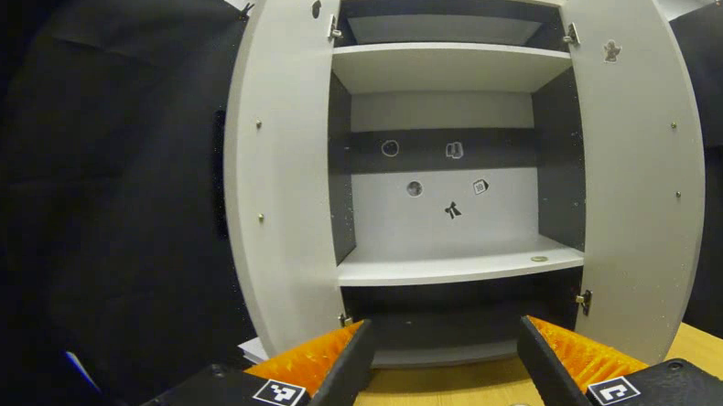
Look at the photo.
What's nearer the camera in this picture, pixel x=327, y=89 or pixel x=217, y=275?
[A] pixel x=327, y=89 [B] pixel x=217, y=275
A
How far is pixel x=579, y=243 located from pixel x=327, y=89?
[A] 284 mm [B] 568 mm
B
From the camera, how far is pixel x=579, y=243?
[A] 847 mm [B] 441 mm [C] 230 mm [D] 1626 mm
B
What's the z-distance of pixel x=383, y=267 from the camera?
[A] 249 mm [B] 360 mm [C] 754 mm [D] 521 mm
D
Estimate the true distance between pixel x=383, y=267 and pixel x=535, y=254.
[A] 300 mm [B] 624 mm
A
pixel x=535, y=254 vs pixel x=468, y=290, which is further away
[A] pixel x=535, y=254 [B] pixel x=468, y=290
B
